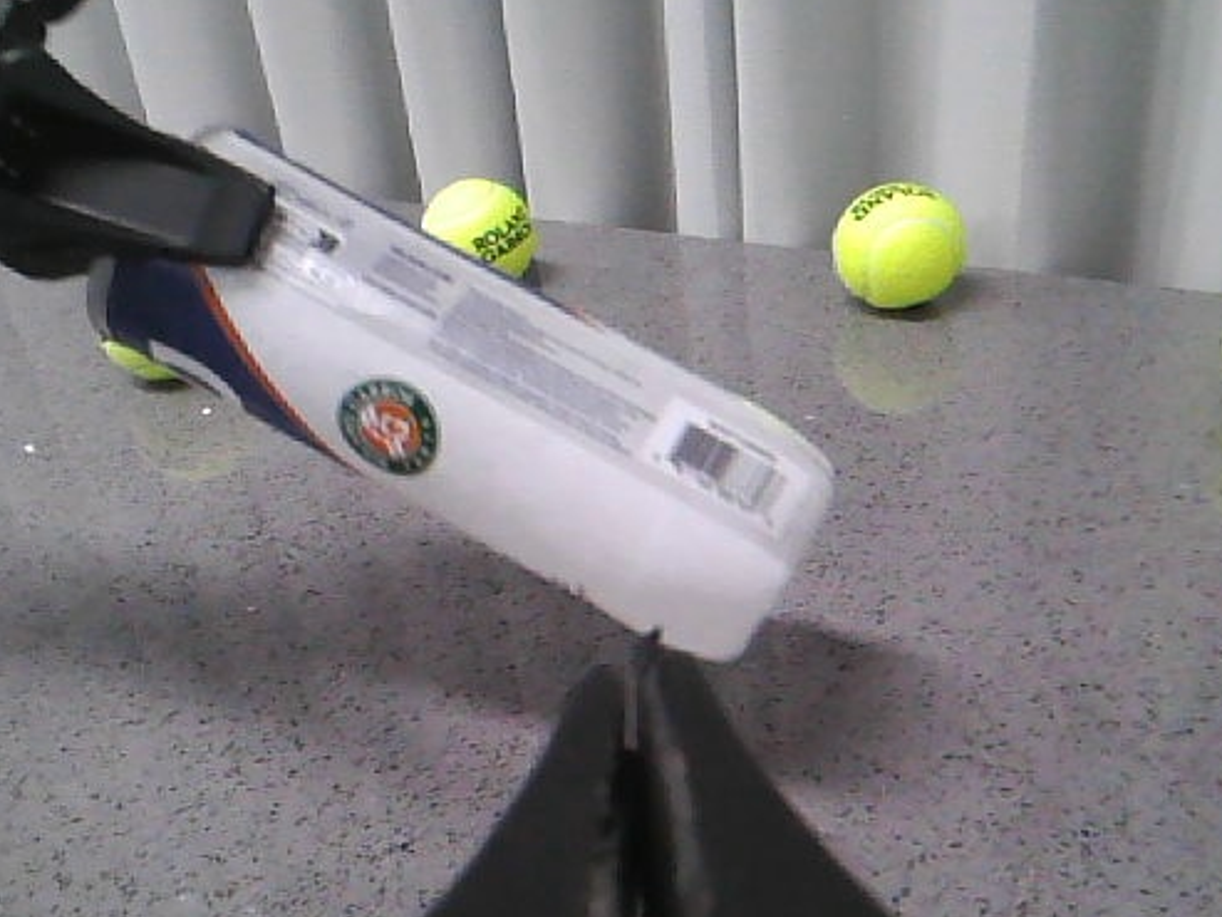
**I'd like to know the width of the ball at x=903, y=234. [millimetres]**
Approximately 67 mm.

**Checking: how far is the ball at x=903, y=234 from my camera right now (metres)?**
Approximately 0.638 m.

